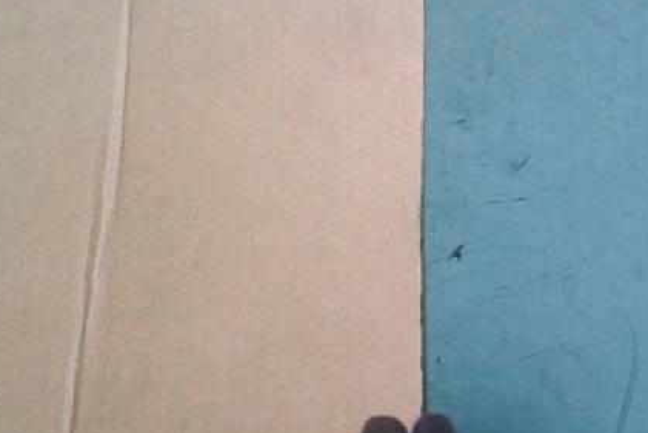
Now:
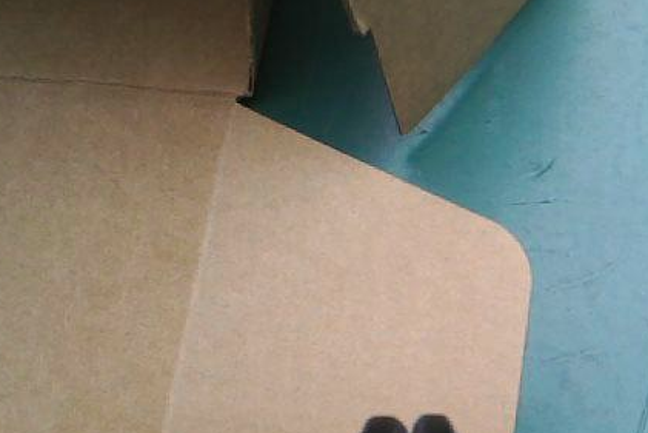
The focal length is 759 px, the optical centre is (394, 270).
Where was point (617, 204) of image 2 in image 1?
[592, 199]
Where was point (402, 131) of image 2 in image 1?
moved
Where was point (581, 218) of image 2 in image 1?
[556, 214]
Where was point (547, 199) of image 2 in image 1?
[522, 196]
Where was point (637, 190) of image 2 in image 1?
[612, 184]
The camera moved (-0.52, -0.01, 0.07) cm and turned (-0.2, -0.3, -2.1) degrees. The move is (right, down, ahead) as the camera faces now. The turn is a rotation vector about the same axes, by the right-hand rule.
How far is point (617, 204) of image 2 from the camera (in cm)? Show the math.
In image 1: (592, 199)
Lens distortion: small
With the camera's turn undone = (592, 199) rotated by (0.2, 0.3, 2.1) degrees = (599, 204)
Parallax in x = 599 - 617 = -18 px
Pixels from centre = 599 - 394 = 205 px
Depth = (focal length * move right - pixels from centre * move ahead) / parallax = (759 * (-0.52) - 205 * 0.07) / (-18) = (-394.68 - 14.35) / (-18) = -409.03 / (-18) = 22.7 cm
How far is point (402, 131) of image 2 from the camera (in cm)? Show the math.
In image 1: it moved, so can't triangulate
Depth ~ 21.7 cm
